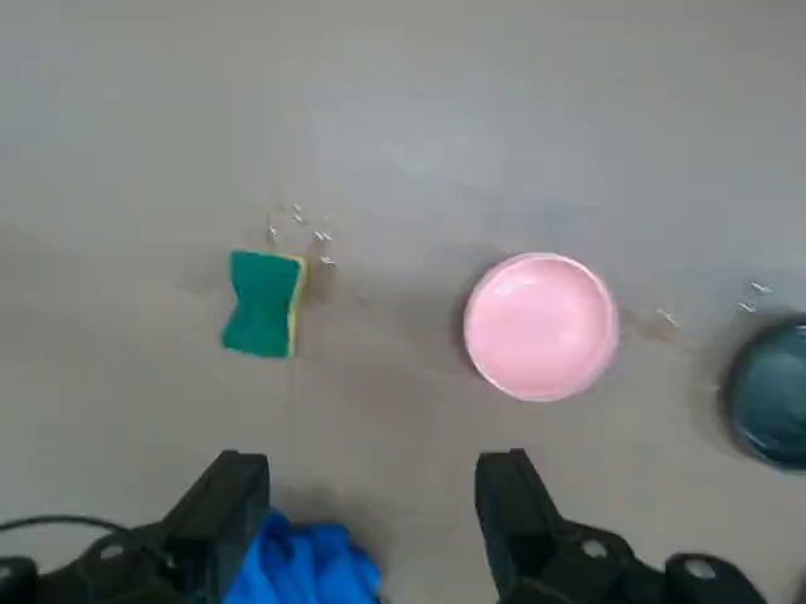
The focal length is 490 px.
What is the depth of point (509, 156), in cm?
46.8
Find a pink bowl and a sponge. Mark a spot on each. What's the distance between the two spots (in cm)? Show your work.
Pink bowl: at (542, 317), depth ≈ 48.7 cm
Sponge: at (267, 282), depth ≈ 46.7 cm
Gap across the image ≈ 27.1 cm
Depth gap = 48.7 − 46.7 = 2.0 cm
Total distance = √(gap across the image² + depth gap²) = √(27.1² + 2.0²) = 27.2 cm
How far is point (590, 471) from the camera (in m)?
0.52
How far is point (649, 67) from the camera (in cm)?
45.1
